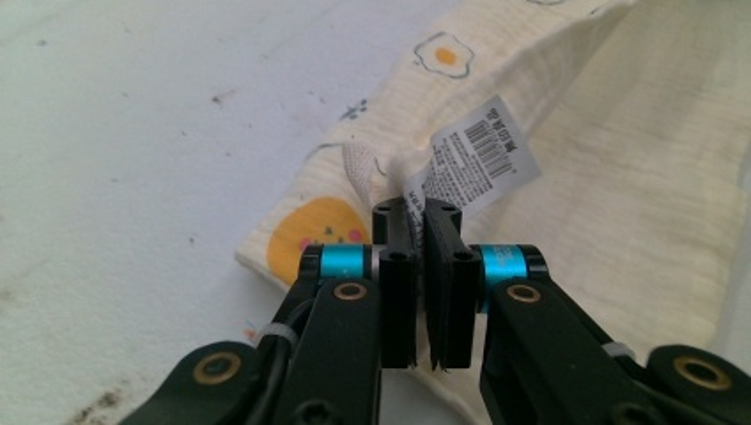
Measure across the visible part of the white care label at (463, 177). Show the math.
Real span ≈ 3.1 cm
Opposite edges: (437, 132), (482, 208)
Apparent span = √((482 - 437)² + (208 - 132)²) = 88 px
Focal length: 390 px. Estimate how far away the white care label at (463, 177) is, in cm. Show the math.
Distance = focal length · real span / apparent span = 390 · 3.1 / 88 = 13.7 cm
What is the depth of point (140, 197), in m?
0.175
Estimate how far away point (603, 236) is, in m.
0.147
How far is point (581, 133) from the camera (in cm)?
17.6
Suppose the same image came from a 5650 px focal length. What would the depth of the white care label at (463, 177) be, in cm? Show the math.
Distance = focal length · real span / apparent span = 5650 · 3.1 / 88 = 199.0 cm
